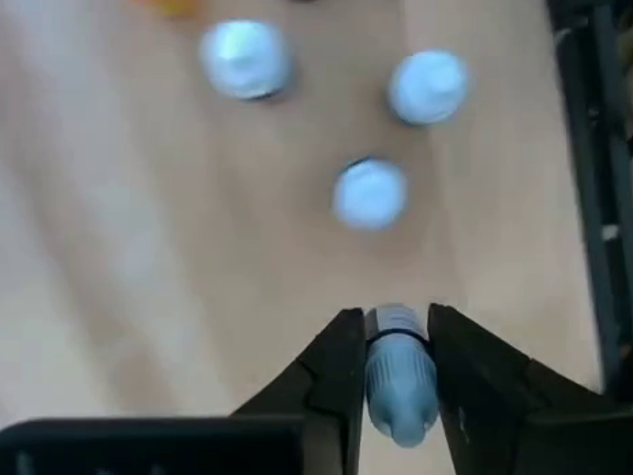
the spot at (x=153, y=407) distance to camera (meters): 0.17
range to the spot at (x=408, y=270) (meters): 0.15
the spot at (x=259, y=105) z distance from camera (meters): 0.14
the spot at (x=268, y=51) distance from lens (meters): 0.10
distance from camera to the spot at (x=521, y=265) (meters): 0.15
